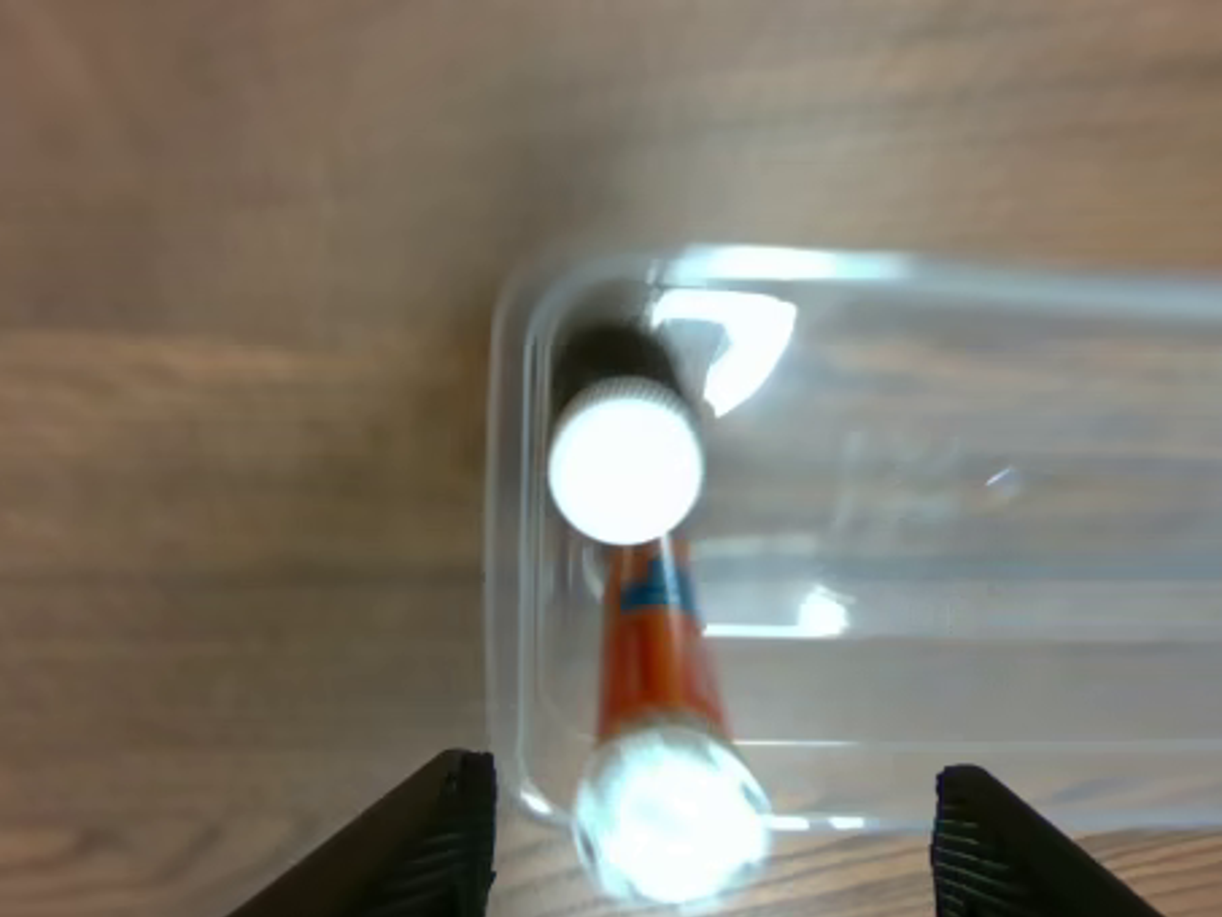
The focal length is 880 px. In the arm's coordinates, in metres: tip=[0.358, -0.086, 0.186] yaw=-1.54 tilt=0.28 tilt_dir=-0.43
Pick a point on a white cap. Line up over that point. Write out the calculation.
White cap: pixel (627, 440)
Going straight down, the gripper lands at: (633, 470)
Error right in the picture ≈ -0.005 m
Error up in the picture ≈ 0.027 m
Picture right, in the arm's axes = (cos(yaw), sin(yaw)) = (cos(-1.54), sin(-1.54)) = (0.031, -1.000)
Picture up, in the arm's axes = (-sin(yaw), cos(yaw)) = (1.000, 0.031)
Move = error right · picture right + error up · picture up = -0.005 · (0.031, -1.000) + 0.027 · (1.000, 0.031) = (0.027, 0.006) m
New position = tip + move = (0.358, -0.086) + (0.027, 0.006) = (0.385, -0.080) m
Length of the move = √(0.027² + 0.006²) = 0.028 m
Already lined up (within 0.02 m)? 0.028 ≥ 0.02, so no
